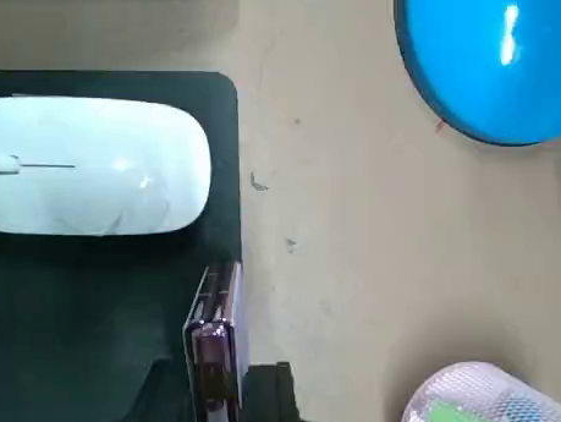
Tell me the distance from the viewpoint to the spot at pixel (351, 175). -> around 24.8 centimeters
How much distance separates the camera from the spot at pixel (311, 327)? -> around 24.6 centimeters
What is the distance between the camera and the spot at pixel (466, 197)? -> around 26.4 centimeters
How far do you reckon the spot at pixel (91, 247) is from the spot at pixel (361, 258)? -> around 13.6 centimeters
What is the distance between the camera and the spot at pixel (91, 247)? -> around 21.7 centimeters
